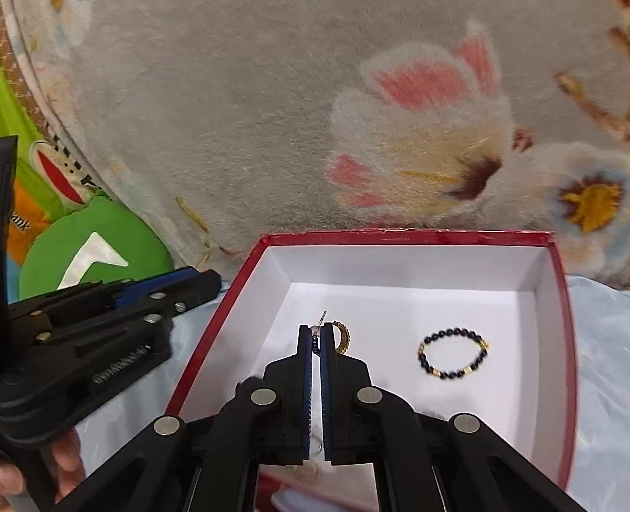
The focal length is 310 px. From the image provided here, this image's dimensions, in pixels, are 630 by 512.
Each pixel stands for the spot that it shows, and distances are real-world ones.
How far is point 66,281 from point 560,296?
0.711 m

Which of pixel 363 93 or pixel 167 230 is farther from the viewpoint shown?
pixel 167 230

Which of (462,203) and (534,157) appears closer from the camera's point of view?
(534,157)

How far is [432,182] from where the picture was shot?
10.11 inches

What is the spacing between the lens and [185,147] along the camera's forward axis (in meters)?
0.327

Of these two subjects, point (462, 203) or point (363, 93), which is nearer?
point (363, 93)

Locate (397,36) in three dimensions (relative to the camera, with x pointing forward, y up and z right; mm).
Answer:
(172, 153, 57)

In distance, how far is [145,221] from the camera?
1.693ft

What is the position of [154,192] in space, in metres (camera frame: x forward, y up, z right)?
(0.409, 0.094, -0.236)

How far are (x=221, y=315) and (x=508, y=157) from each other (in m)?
0.314

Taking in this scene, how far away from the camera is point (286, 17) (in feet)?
0.608

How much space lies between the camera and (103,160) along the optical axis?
1.346 feet

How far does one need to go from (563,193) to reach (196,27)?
35.6 centimetres

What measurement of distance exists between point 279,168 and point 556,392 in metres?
0.329

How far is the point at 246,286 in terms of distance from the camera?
0.352 meters

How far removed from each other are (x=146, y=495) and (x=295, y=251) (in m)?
0.338

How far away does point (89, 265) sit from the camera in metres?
0.462

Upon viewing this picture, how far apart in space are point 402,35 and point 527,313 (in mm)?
289

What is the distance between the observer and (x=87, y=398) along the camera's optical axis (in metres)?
0.076

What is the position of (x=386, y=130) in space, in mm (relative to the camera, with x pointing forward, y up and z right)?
(235, 102, 59)

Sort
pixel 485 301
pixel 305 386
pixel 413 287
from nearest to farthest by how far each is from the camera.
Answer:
pixel 305 386, pixel 485 301, pixel 413 287

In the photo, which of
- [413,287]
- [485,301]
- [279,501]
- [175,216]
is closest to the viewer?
[279,501]

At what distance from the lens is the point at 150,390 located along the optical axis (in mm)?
371
